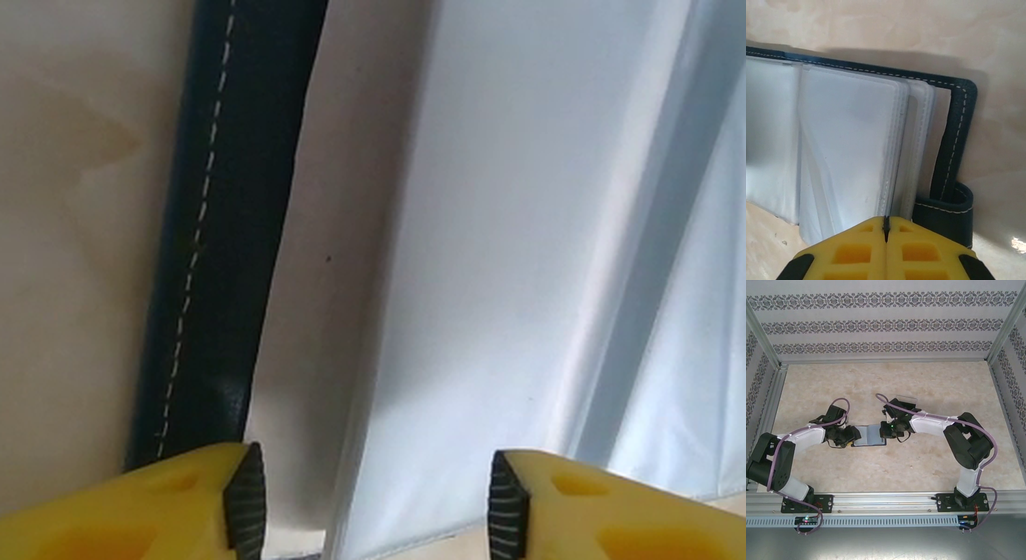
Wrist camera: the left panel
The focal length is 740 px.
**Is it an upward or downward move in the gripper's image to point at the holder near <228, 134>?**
up

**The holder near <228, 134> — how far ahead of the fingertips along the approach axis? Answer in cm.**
1.1

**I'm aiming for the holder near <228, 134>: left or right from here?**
left

